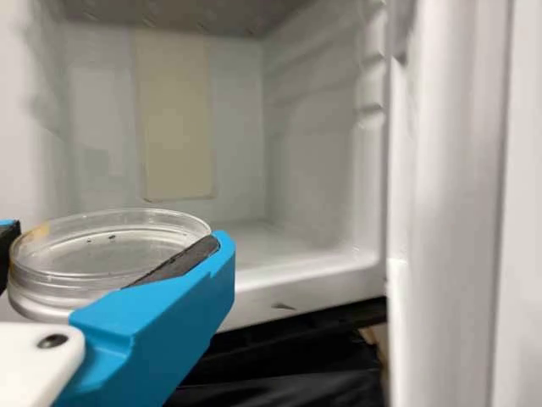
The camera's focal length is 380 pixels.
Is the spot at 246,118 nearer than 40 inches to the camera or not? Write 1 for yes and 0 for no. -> 1
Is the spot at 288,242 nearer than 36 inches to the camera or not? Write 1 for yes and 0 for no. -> 1
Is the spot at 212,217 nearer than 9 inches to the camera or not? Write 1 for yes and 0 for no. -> 0
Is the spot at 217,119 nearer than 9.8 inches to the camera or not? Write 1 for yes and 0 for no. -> 0
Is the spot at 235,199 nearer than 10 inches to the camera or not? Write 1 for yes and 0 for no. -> 0
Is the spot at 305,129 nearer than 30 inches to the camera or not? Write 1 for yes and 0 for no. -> 1
